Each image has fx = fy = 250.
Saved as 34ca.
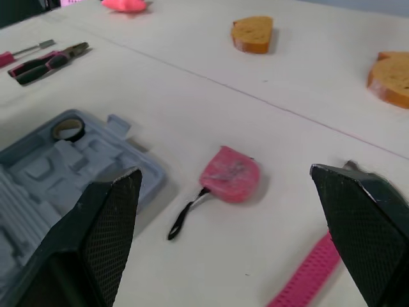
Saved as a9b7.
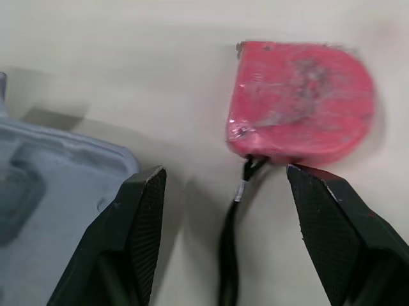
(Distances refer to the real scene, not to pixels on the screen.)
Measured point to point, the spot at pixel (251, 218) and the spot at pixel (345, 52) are 8.3 cm apart.
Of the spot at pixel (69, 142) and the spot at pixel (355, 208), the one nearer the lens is the spot at pixel (355, 208).
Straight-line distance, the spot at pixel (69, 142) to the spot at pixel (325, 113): 10.9 cm.
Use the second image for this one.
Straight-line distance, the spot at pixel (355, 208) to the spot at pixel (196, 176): 6.3 cm.
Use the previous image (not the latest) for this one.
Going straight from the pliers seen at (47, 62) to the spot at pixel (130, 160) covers 33.0 cm.
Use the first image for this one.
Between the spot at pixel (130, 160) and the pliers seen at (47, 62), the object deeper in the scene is the pliers seen at (47, 62).
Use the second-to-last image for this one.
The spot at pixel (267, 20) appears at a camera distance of 50.0 cm.
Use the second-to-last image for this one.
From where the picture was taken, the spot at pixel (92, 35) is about 57.3 cm away.
